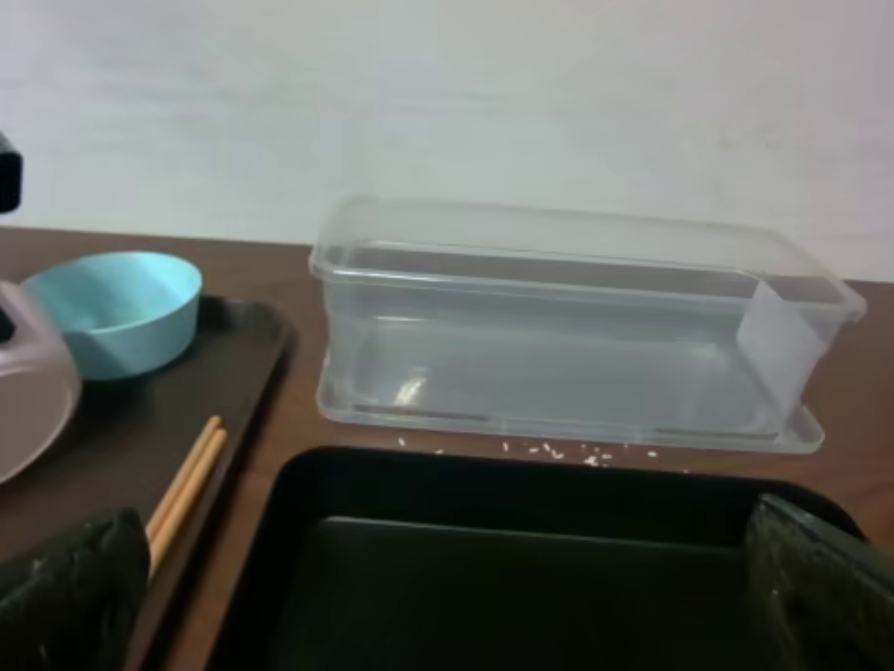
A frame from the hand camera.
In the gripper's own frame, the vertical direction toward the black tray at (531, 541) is down.
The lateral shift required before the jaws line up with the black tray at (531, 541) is 1.9 inches right.
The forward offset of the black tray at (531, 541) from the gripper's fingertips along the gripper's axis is 6.4 inches.
